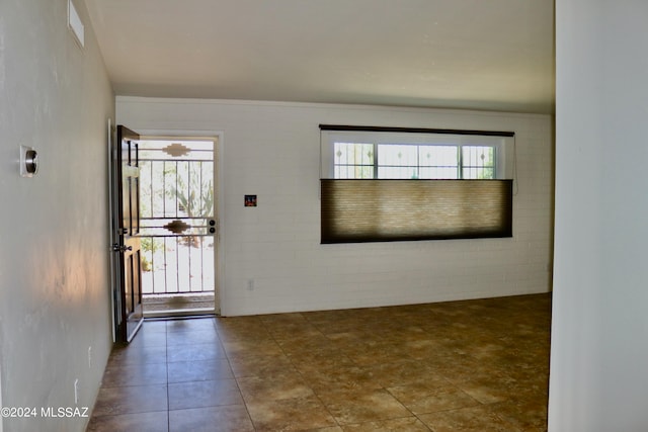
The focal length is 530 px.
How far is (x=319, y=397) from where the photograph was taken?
11.9 feet

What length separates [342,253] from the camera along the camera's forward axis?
6.39 meters

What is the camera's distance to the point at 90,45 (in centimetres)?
348

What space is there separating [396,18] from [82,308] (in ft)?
8.39

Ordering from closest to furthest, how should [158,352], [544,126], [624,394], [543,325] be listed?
[624,394] → [158,352] → [543,325] → [544,126]

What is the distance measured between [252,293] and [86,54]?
11.4 feet

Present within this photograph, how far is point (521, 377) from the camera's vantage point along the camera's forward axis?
3982 millimetres

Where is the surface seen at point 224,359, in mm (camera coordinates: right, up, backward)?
(-850, -1225, -4480)

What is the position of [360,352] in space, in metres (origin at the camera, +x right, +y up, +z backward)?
(0.33, -1.21, -4.66)

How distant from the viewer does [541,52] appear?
4035 millimetres

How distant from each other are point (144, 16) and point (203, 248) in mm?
4542

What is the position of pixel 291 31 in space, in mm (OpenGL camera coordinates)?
(-220, 1232, -3514)

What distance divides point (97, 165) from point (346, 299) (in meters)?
3.44

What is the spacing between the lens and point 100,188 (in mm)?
4172

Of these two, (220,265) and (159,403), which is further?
(220,265)

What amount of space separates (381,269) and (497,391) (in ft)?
9.65

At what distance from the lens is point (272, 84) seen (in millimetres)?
5129

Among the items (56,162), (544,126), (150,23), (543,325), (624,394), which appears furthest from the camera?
(544,126)

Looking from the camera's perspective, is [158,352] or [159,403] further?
[158,352]

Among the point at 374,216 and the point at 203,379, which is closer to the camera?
the point at 203,379

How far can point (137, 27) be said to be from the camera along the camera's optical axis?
3.44 metres

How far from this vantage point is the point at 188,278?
7.33 m

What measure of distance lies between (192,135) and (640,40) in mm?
5041
